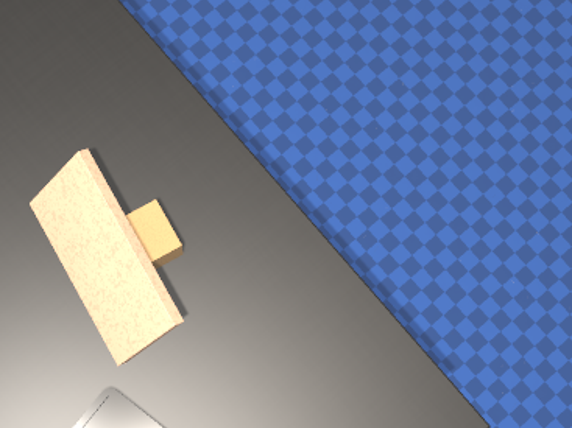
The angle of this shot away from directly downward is 13 deg.
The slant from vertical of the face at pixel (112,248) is 40 deg.
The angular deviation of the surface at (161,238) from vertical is 90 deg.
